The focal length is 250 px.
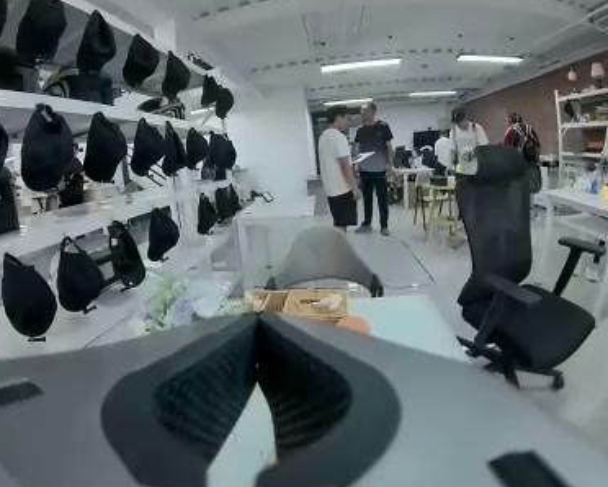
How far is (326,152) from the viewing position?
7.777 feet

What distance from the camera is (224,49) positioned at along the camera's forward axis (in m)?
2.76

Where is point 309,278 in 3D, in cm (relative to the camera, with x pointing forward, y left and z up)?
(131.5, -3.1, -18.3)

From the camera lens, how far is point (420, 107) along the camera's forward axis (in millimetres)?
5176

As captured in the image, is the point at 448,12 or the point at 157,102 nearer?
the point at 157,102

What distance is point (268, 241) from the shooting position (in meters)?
2.74

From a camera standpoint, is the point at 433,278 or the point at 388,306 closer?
the point at 388,306

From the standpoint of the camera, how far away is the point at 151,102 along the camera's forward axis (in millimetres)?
1307

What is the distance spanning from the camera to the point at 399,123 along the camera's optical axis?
17.347 ft

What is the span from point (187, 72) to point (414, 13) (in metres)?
3.08

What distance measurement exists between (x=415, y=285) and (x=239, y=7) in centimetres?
333.5

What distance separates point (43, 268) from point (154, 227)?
2.280 ft

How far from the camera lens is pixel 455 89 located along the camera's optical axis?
4655 mm

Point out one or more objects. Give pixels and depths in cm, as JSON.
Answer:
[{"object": "table", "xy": [427, 326], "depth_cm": 72.0}]

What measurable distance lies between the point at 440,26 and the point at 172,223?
13.763 feet

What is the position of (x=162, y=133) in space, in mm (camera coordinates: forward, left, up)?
(1102, 759, 581)

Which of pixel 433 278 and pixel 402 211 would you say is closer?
pixel 433 278

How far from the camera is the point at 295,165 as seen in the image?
215.70 inches
